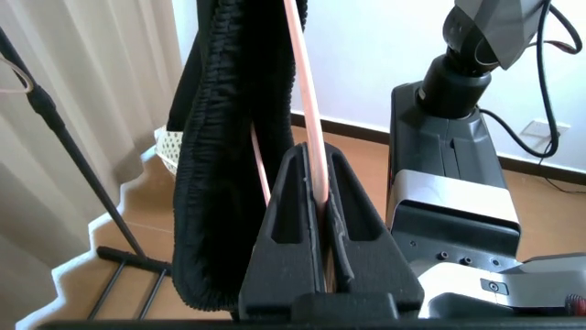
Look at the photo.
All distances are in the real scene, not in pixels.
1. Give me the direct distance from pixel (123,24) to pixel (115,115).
0.36 m
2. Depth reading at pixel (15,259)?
0.89 m
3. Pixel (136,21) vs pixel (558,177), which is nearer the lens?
pixel (136,21)
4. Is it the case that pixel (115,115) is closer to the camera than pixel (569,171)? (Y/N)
Y
